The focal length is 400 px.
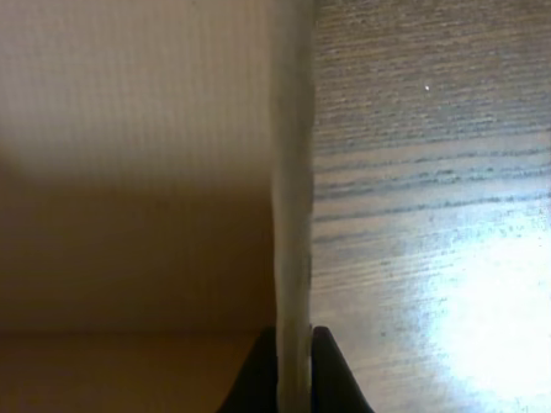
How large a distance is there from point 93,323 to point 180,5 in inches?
5.47

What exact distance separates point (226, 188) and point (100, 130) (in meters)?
0.05

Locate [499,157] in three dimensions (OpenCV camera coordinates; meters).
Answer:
(0.091, -0.020, 0.156)

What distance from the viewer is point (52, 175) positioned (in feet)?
0.55

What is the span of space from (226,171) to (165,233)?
3.7 centimetres

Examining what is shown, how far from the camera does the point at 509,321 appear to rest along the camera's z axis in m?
0.18

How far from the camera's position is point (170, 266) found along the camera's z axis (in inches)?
6.89

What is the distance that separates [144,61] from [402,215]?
0.12m

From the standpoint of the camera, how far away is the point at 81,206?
0.555 ft

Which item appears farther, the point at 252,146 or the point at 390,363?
the point at 390,363

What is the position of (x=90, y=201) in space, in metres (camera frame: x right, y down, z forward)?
(-0.075, -0.002, 0.169)

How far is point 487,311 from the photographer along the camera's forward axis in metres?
0.18

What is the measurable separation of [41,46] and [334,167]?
118 mm

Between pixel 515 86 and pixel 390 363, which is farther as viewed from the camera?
pixel 390 363

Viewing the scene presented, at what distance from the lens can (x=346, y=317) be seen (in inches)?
6.96

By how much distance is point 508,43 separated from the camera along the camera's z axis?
14.4cm

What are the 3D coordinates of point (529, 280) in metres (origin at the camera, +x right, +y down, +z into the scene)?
(0.114, 0.033, 0.172)

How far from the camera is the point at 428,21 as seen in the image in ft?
0.47

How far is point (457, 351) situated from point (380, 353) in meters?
0.04

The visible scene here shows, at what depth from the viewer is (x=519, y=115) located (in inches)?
5.97

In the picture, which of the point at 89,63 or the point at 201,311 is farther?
the point at 201,311
